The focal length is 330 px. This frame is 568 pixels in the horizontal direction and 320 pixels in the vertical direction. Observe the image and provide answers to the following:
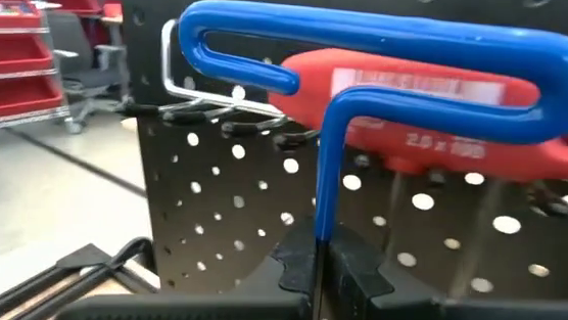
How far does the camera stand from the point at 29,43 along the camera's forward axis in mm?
2677

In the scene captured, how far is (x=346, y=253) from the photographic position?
7.5cm

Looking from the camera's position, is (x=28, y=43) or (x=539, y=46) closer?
(x=539, y=46)

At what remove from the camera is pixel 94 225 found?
5.972 ft

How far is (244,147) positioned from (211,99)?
2.6cm

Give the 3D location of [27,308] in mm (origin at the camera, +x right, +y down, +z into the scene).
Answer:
(-345, 199, 432)

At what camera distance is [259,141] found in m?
0.14

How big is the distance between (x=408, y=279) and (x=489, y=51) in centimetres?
4.3

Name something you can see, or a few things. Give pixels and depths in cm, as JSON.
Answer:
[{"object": "blue T-handle hex key", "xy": [369, 31], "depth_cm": 6.1}]

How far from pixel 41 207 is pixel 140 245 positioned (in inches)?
73.20

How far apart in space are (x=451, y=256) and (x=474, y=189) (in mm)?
27

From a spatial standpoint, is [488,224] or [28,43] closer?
[488,224]

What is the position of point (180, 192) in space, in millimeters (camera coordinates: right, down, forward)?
(-53, 17, 169)

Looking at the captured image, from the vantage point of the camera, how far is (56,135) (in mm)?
2946

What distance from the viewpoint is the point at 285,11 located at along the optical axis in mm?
68

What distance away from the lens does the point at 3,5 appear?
8.207ft

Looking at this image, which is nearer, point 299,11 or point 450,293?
point 299,11

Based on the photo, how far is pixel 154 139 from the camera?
0.537 feet
